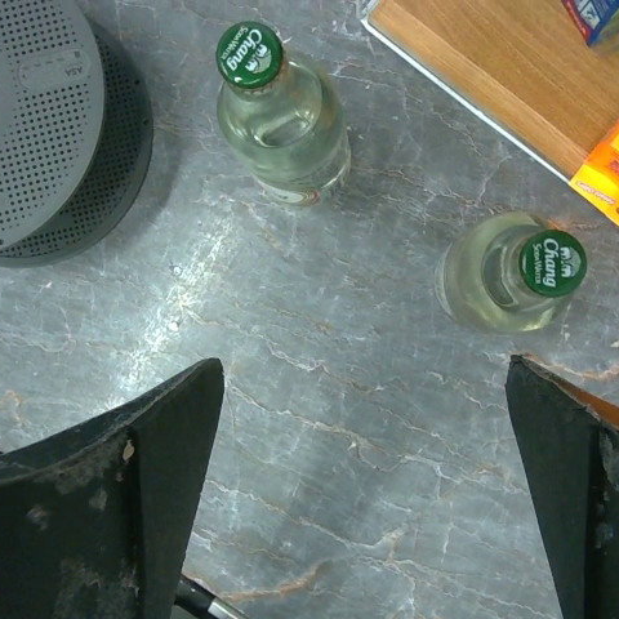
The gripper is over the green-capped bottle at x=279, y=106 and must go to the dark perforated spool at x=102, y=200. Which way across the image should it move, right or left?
left

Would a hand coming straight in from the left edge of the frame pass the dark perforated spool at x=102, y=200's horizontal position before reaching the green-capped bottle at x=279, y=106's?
yes

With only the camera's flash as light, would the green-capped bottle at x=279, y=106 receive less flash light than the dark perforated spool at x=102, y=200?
no

